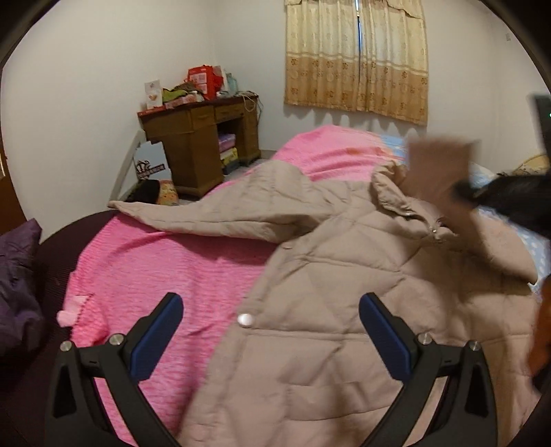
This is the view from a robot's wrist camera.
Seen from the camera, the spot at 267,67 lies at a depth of 1658 millimeters.
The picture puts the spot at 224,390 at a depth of 126 millimeters.
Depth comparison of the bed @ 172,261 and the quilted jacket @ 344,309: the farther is the bed.
